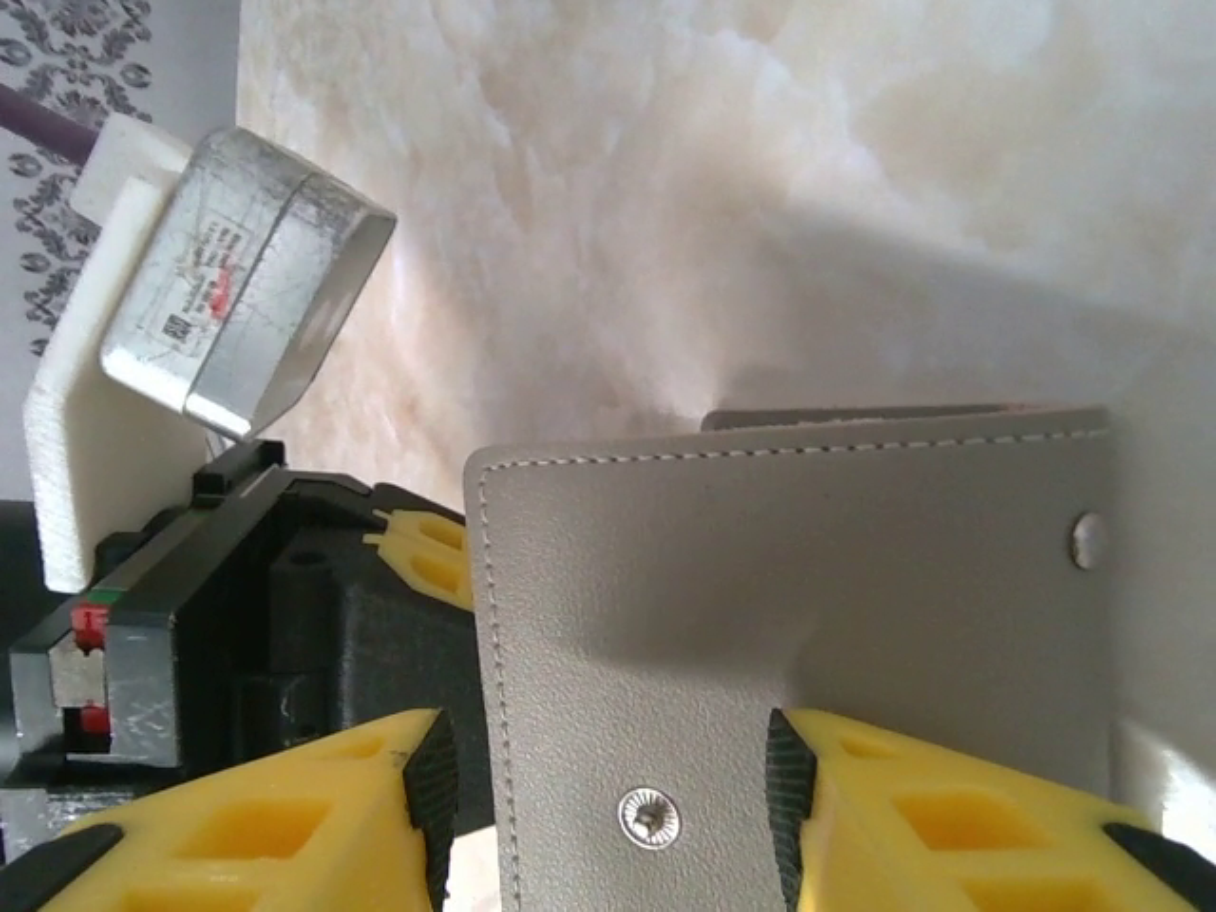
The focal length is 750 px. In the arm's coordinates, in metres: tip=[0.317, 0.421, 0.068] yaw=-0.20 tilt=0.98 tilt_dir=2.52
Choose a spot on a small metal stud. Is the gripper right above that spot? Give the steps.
Small metal stud: at (648, 816)
Going straight down, the gripper lands at: (639, 737)
Offset right in the image: about 0.000 m
Offset up in the image: about -0.012 m
Image right, in the arm's axes = (cos(yaw), sin(yaw)) = (cos(-0.20), sin(-0.20)) = (0.980, -0.199)
Image up, in the arm's axes = (-sin(yaw), cos(yaw)) = (0.199, 0.980)
Move = offset right * image right + offset up * image up = 0.000 * (0.980, -0.199) + (-0.012) * (0.199, 0.980) = (-0.002, -0.012) m
Goal = tip + move = (0.317, 0.421) + (-0.002, -0.012) = (0.315, 0.409) m
Length of the move = sqrt((-0.002)^2 + (-0.012)^2) = 0.012 m
Lined up (within 0.02 m)? 0.012 < 0.02, so yes
